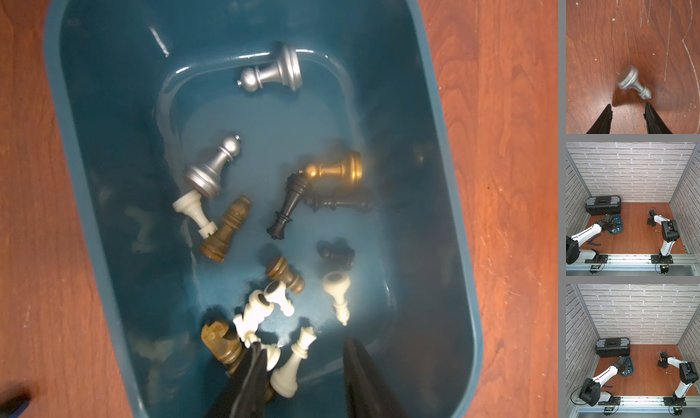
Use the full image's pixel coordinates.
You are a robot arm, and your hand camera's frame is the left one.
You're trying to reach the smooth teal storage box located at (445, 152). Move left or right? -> Right.
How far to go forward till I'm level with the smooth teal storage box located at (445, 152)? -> 55 mm.
